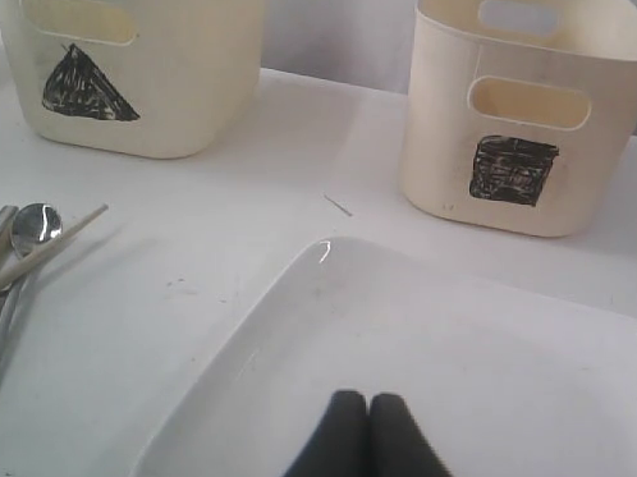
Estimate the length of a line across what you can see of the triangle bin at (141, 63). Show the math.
True size ~ 22.9 cm
Edges: (10, 72), (259, 72)
Size in the image = 259 - 10 = 249 px
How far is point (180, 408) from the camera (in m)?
0.319
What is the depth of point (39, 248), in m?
0.404
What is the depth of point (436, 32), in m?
0.413
